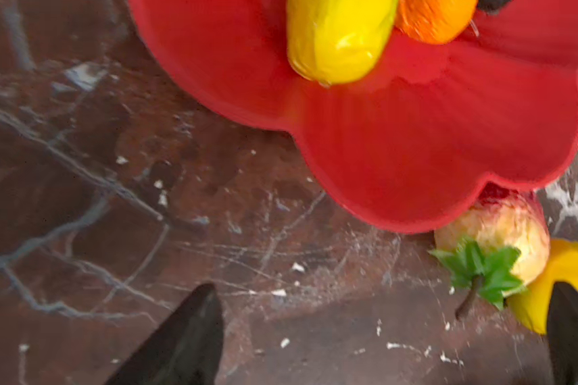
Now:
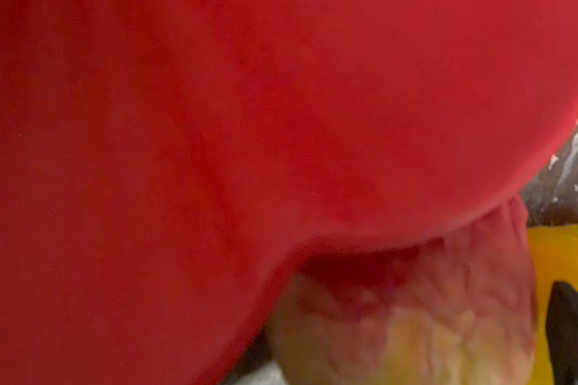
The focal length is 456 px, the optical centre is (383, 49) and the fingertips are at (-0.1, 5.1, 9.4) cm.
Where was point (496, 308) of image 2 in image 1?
[537, 217]
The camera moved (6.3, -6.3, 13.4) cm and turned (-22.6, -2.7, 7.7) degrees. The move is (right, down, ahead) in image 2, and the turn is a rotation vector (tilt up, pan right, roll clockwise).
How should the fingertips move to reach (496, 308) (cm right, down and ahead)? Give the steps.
Same point in image 1: (537, 217)
Lens distortion: small
Corrected for the turn = (537, 217) rotated by (22.6, 2.7, -7.7) degrees = (561, 9)
Shift in y = 9 − 308 = -299 px
Pixels from centre = 9 − 49 = -40 px
Depth = (focal length × move down − pixels from centre × move ahead) / shift = (456 × (-6.3) − (-40) × 13.4) / (-299) = (-2872.8 − (-536)) / (-299) = -2336.8 / (-299) = 7.8 cm
Right of the camera ≈ 1.9 cm
Down from the camera ≈ 4.1 cm
From the fingertips = (right, down, depth) − fingertips = (1.9, 4.1, 7.8) − (-0.1, 5.1, 9.4) = (2.0, -1.0, -1.6) cm
Would closing now pinch that exact spot? maybe
